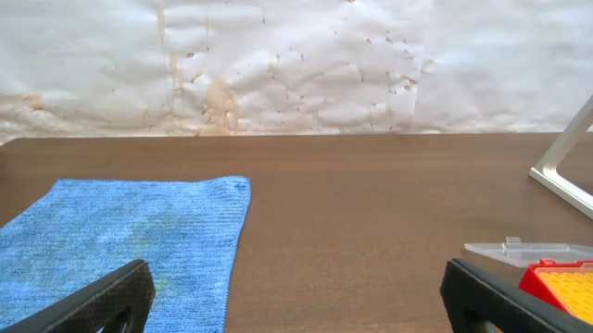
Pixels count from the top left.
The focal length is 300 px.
Query: In this picture, how far from the camera is the box seen at [567, 285] (meters)? No need to be exact.
Result: 0.23 m
Query: From this vantage point, how far off is the spot at pixel [200, 196] (meters)? No need to be exact.
Result: 0.42 m
Query: Tell me the distance between the camera and the spot at pixel [435, 226]. Use meters. No need to be exact.
Result: 0.37 m
